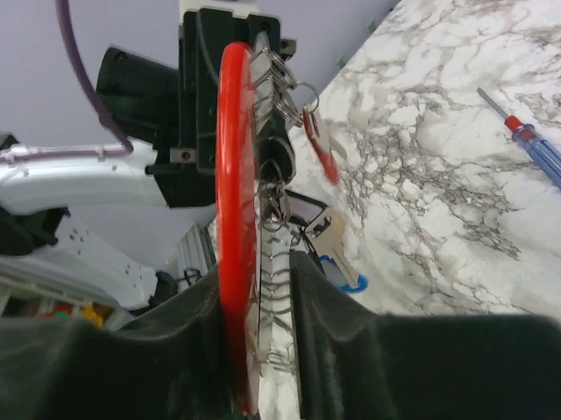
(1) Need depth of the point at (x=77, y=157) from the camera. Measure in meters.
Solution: Approximately 0.356 meters.
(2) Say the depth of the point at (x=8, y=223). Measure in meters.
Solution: Approximately 0.375 meters.
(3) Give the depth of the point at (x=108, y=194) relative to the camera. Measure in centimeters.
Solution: Approximately 36.7 centimeters.
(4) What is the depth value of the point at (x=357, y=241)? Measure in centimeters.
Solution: Approximately 49.8 centimeters.
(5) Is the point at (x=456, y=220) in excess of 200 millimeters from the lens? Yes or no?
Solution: Yes.
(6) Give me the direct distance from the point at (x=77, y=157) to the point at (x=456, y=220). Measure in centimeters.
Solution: Approximately 43.0 centimeters.
